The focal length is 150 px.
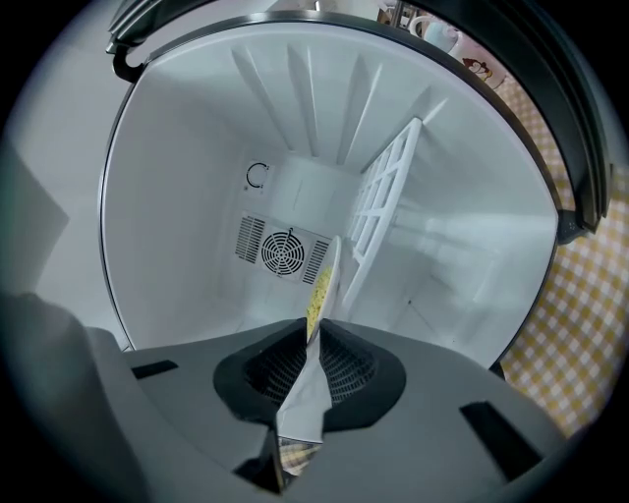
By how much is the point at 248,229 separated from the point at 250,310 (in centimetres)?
18.4

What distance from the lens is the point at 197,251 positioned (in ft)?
0.704

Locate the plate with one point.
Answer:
(332,271)

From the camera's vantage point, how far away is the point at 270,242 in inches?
10.38

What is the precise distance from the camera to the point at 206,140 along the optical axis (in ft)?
0.480

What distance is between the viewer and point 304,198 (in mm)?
246

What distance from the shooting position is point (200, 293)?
0.804 ft

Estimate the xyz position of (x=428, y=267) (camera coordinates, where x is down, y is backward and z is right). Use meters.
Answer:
(0.036, -0.222, 0.198)

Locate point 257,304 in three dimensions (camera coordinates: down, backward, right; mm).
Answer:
(124, -301, -124)

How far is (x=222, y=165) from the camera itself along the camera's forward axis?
19.8 centimetres

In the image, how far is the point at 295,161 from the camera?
0.230 metres

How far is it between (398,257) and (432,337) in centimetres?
14.6

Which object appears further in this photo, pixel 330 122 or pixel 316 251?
pixel 316 251

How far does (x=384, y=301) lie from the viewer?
276 mm

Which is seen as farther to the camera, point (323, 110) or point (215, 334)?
point (215, 334)

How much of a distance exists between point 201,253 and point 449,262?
410 mm

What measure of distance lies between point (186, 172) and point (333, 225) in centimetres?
23.3

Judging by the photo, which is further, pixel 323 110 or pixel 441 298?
pixel 441 298
